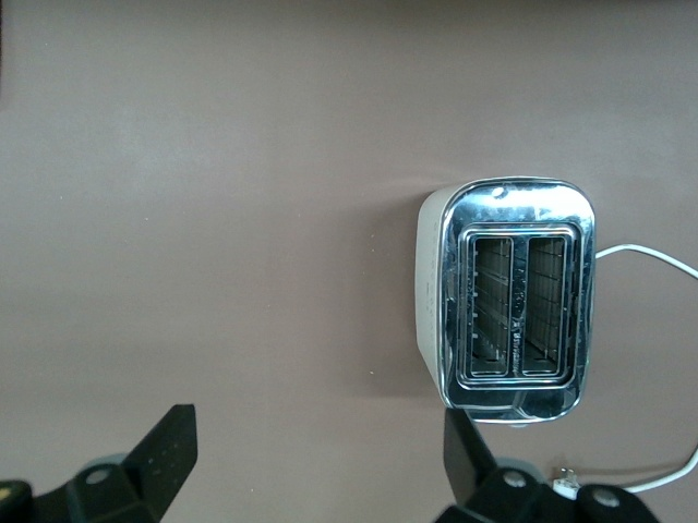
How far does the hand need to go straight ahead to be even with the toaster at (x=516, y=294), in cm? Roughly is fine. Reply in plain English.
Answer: The remaining forward travel before the fingers are even with the toaster at (x=516, y=294) is 26cm.
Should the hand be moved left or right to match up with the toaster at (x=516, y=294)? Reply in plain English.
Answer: For alignment with the toaster at (x=516, y=294), the direction of travel is right.
